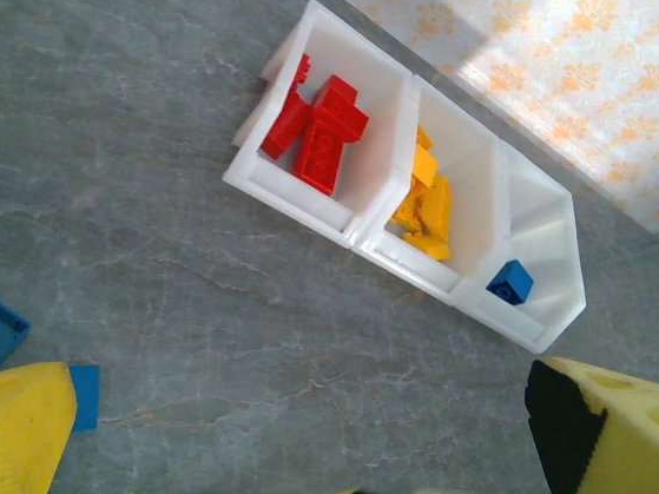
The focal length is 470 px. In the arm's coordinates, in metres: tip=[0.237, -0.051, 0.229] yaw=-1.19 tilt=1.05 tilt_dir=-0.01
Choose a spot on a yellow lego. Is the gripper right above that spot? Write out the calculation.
Yellow lego: at (436, 199)
Spot straight below the gripper: (97, 423)
Error right in the image ≈ 0.274 m
Error up in the image ≈ 0.204 m
Image right, in the arm's axes = (cos(yaw), sin(yaw)) = (cos(-1.19), sin(-1.19)) = (0.372, -0.928)
Image up, in the arm's axes = (-sin(yaw), cos(yaw)) = (0.928, 0.372)
Move = error right · image right + error up · image up = 0.274 · (0.372, -0.928) + 0.204 · (0.928, 0.372) = (0.291, -0.178) m
New position = tip + move = (0.237, -0.051) + (0.291, -0.178) = (0.528, -0.229) m
Length of the move = √(0.291² + (-0.178)²) = 0.341 m
Lined up (within 0.02 m)? 0.341 ≥ 0.02, so no
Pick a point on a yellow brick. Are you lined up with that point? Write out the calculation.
Yellow brick: at (436, 249)
Spot straight below the gripper: (97, 423)
Error right in the image ≈ 0.270 m
Error up in the image ≈ 0.153 m
Image right, in the arm's axes = (cos(yaw), sin(yaw)) = (cos(-1.19), sin(-1.19)) = (0.372, -0.928)
Image up, in the arm's axes = (-sin(yaw), cos(yaw)) = (0.928, 0.372)
Move = error right · image right + error up · image up = 0.270 · (0.372, -0.928) + 0.153 · (0.928, 0.372) = (0.242, -0.194) m
New position = tip + move = (0.237, -0.051) + (0.242, -0.194) = (0.479, -0.245) m
Length of the move = √(0.242² + (-0.194)²) = 0.310 m
Lined up (within 0.02 m)? 0.310 ≥ 0.02, so no
